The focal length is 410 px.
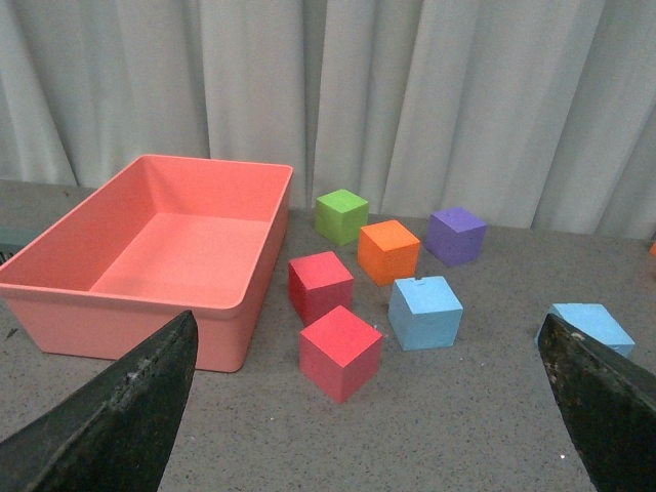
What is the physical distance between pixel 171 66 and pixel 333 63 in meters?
0.258

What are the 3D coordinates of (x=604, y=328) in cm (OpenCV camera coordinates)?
(29.3, 8.1, 42.9)

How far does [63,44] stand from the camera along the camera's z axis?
0.660 metres

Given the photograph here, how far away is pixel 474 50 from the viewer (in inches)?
23.25

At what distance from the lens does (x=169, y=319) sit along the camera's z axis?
1.249 ft

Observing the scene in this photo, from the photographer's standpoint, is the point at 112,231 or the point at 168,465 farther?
the point at 112,231

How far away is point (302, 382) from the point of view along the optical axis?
42.3cm

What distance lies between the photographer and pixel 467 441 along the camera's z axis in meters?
0.377

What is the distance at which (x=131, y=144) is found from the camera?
29.39 inches

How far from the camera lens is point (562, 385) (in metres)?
0.091

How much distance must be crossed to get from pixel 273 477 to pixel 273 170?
0.438m

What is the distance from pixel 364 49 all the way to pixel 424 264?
327 mm

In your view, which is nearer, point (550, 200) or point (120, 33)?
point (120, 33)

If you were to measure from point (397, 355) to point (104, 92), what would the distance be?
0.653 m

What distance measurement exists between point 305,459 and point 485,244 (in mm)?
464

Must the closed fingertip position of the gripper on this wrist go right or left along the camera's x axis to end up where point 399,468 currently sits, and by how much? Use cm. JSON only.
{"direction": "right", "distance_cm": 5.2}

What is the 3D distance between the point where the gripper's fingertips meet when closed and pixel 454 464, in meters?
0.323

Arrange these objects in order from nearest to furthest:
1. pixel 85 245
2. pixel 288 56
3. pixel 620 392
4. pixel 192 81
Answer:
pixel 620 392 → pixel 85 245 → pixel 288 56 → pixel 192 81

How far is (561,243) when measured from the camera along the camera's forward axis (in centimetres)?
69.1

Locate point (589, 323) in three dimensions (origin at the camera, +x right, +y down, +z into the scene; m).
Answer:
(0.281, 0.076, 0.434)

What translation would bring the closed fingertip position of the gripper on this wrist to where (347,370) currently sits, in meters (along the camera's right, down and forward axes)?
(0.009, 0.092, 0.280)

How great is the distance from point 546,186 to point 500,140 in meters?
0.137

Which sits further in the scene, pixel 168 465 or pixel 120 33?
pixel 120 33

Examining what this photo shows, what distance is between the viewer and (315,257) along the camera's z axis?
50.7 cm

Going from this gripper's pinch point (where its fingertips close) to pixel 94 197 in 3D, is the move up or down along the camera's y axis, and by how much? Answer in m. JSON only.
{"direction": "up", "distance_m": 0.089}

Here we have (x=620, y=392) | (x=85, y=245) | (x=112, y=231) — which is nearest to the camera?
(x=620, y=392)

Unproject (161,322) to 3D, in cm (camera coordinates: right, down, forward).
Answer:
(-15.7, 6.6, 38.5)
